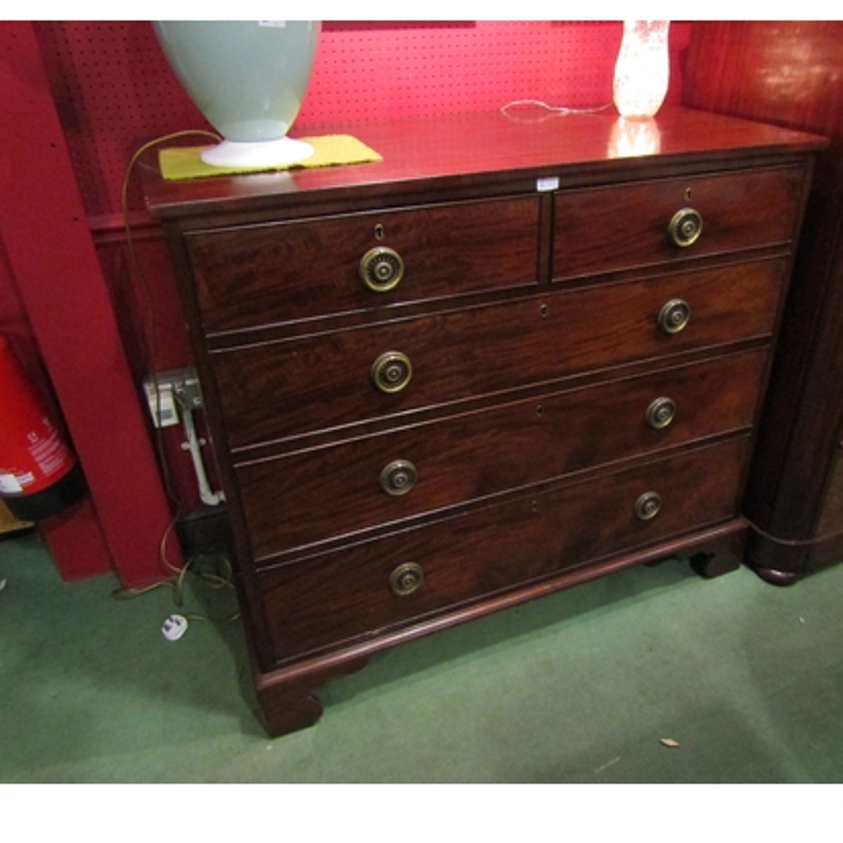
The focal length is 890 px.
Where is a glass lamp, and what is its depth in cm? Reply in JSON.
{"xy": [642, 70], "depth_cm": 175.7}
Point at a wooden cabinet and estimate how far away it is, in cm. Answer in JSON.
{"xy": [479, 367], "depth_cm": 156.4}
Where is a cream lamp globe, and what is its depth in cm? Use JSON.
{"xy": [245, 84], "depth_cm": 136.7}
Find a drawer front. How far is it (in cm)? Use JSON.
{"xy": [483, 349], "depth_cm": 155.1}
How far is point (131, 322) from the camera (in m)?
1.897
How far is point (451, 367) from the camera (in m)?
1.541
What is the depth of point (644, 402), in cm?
176.2
